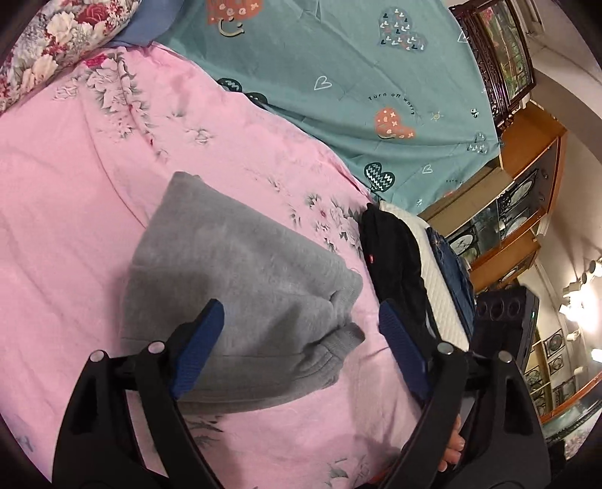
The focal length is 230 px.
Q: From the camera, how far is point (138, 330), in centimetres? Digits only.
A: 12.9
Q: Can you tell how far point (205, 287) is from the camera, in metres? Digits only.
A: 0.169
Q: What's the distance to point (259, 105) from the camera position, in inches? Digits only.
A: 20.6
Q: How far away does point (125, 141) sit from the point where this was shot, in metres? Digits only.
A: 0.236
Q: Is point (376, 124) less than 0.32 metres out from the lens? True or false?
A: false
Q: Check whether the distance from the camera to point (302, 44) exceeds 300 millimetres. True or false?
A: true
